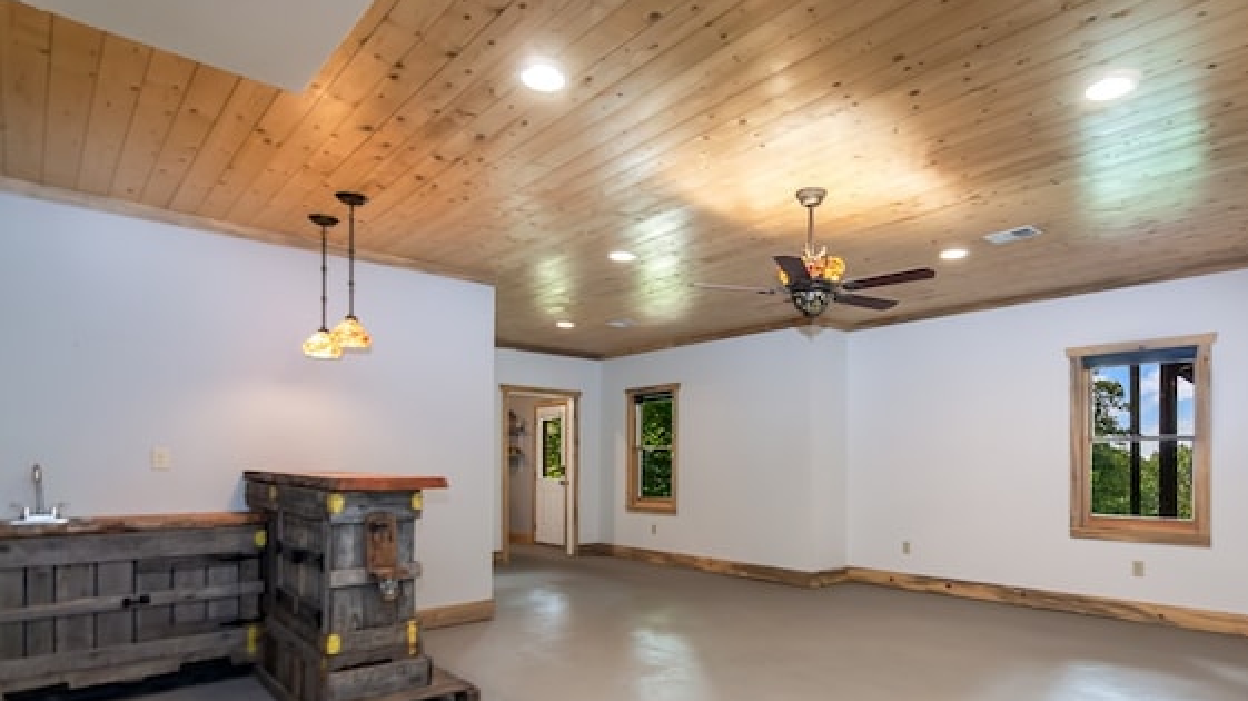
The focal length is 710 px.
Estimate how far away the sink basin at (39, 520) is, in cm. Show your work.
Opposite edges: (10, 520), (69, 519)
True size ≈ 30.0 cm
Apparent size = √((69 − 10)² + (520 − 519)²) = 59 px
Distance from the camera = focal length × true size / apparent size = 710 × 30.0 / 59 = 361.0 cm
